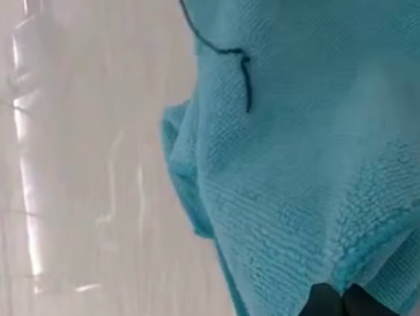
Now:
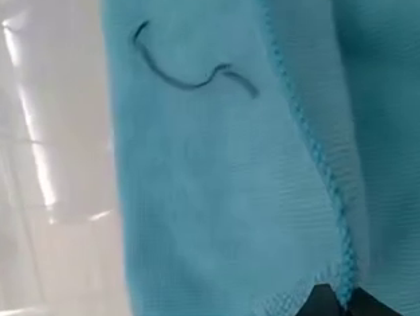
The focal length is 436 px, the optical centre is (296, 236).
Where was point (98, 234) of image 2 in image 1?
[85, 307]
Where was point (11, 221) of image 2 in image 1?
out of view
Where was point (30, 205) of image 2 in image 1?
[16, 274]
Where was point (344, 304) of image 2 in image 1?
on the gripper
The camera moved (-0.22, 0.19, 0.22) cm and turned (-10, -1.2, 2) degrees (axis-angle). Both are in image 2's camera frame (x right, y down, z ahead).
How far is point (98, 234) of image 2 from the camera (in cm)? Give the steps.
Same point in image 1: (85, 307)
Lens distortion: small
With the camera's turn undone = (85, 307) rotated by (10, 1.2, -2) degrees = (100, 237)
Shift in y = 237 - 234 = 3 px, too small to triangulate
Depth ≈ 25.4 cm
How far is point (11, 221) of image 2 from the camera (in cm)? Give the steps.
Same point in image 1: out of view, so can't triangulate
Depth ≈ 28.4 cm
